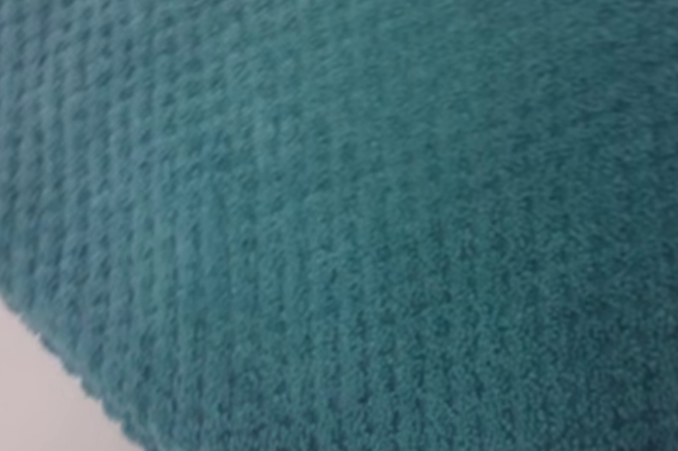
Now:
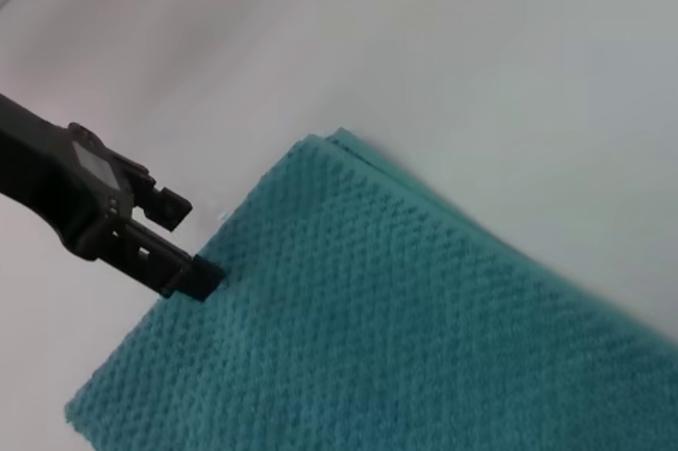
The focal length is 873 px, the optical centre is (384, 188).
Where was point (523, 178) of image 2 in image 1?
out of view
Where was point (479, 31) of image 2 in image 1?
out of view
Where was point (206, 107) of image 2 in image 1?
out of view
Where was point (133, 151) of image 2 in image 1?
out of view
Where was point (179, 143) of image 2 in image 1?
out of view
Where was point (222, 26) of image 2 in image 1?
out of view
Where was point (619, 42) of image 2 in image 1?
out of view
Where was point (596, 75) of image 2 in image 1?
out of view
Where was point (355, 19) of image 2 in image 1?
out of view
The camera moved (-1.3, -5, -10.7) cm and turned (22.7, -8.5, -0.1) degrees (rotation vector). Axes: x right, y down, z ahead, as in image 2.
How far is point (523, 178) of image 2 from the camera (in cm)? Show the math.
Match in image 1: out of view, so can't triangulate
Depth by eye ≈ 35.4 cm
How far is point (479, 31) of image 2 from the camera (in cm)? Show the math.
Match in image 1: out of view, so can't triangulate
Depth by eye ≈ 38.3 cm
